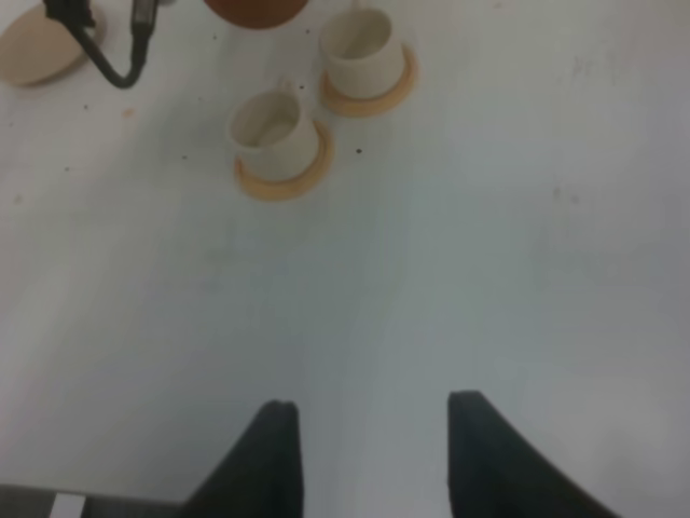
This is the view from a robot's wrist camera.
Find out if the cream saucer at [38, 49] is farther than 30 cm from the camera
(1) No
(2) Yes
(2) Yes

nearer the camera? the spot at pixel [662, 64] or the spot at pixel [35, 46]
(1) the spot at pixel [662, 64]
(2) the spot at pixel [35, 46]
(1) the spot at pixel [662, 64]

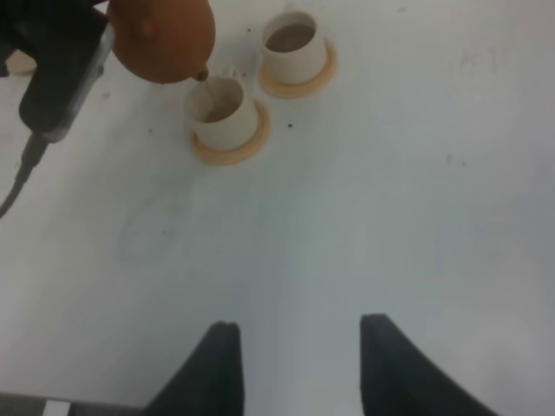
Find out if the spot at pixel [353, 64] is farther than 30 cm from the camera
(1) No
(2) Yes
(2) Yes

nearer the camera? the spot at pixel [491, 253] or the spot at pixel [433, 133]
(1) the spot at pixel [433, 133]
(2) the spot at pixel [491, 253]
(2) the spot at pixel [491, 253]

